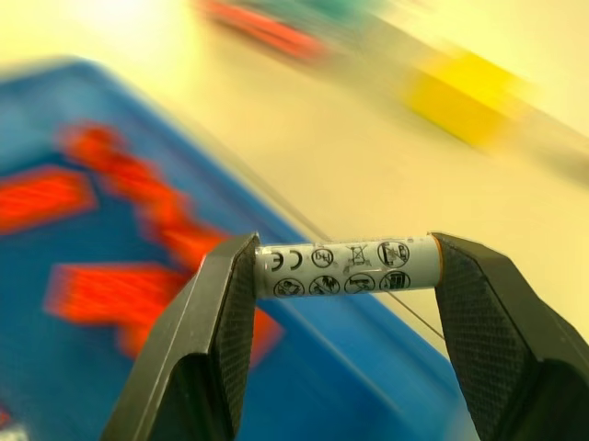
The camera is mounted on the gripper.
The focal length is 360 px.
| depth order the surface at (398, 404) vs the surface at (327, 277) - farther | surface at (398, 404) |
| further back: the surface at (211, 412) or the surface at (300, 281) | surface at (300, 281) |
| real distance the surface at (300, 281) to the battery at (345, 267) (m) | 0.01 |
| the battery at (345, 267) depth value (m) | 0.09 |
